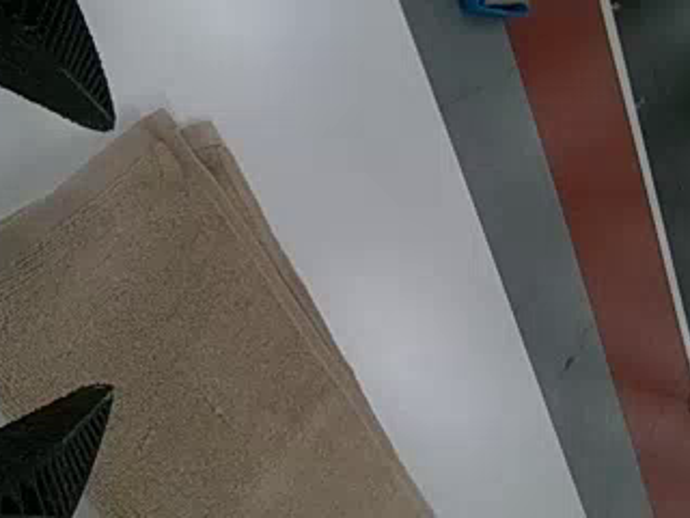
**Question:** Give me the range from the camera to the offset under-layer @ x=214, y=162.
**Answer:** around 28.4 centimetres

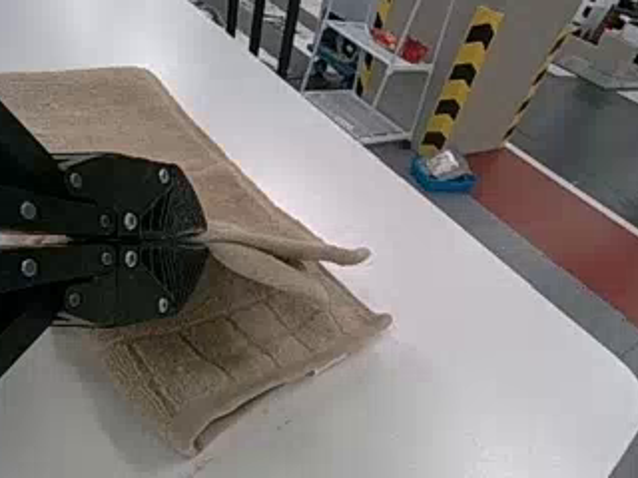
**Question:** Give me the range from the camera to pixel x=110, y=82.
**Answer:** around 47.1 centimetres

